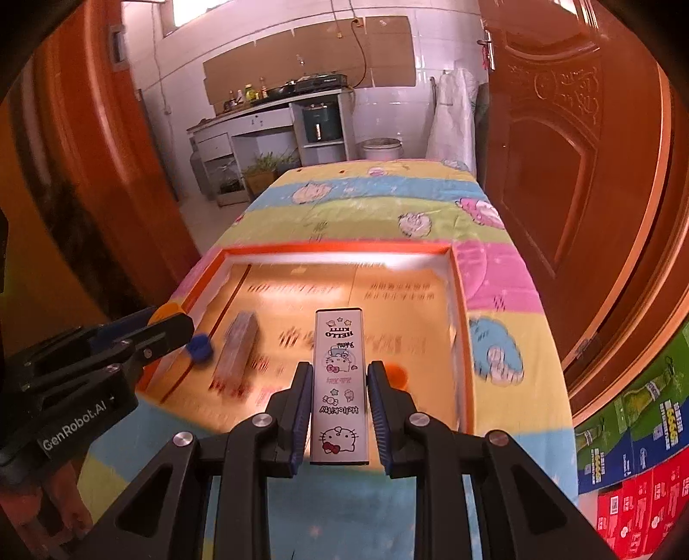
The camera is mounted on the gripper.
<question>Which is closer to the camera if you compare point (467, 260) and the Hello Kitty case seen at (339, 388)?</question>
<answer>The Hello Kitty case seen at (339, 388).</answer>
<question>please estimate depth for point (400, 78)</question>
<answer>56.9 inches.</answer>
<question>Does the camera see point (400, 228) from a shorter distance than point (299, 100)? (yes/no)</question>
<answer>Yes.</answer>
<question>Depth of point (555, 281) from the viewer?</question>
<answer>21.6 inches.</answer>
